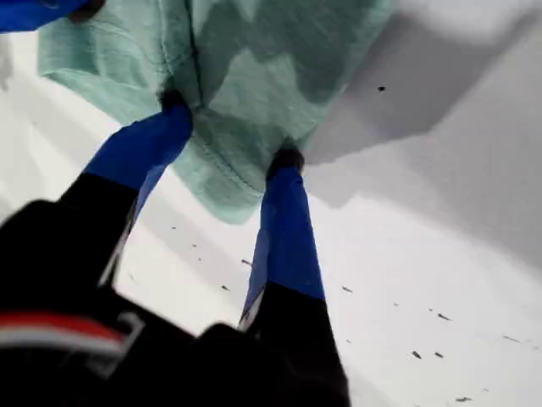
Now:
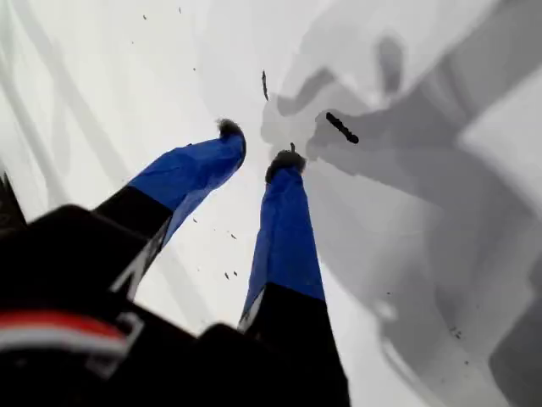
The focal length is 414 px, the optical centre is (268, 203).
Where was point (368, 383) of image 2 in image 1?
out of view
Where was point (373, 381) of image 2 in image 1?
out of view
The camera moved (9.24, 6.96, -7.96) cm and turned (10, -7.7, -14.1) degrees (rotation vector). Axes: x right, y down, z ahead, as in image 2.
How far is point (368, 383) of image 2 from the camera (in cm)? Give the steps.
In image 1: out of view, so can't triangulate
Estimated depth ≈ 19.4 cm
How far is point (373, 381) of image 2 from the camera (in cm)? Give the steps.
In image 1: out of view, so can't triangulate
Estimated depth ≈ 19.2 cm
